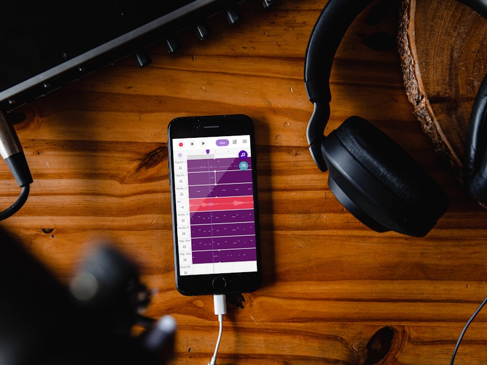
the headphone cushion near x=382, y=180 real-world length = 95 mm
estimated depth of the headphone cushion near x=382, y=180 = 373 mm
